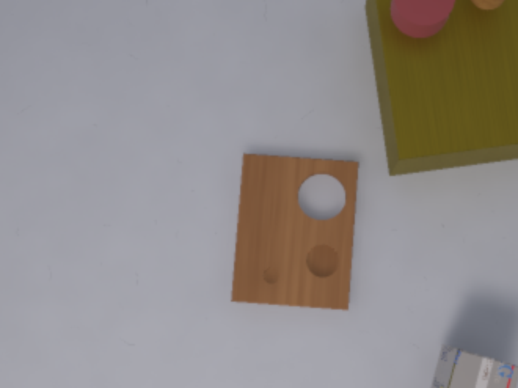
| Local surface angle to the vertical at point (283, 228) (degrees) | 90 |
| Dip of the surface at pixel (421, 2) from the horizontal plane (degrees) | 0 |
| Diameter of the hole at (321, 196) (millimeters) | 32 |
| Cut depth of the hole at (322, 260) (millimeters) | 4 |
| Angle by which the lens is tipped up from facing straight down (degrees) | 9 |
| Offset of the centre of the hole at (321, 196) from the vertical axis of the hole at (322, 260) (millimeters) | 43 |
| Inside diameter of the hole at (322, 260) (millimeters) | 22 |
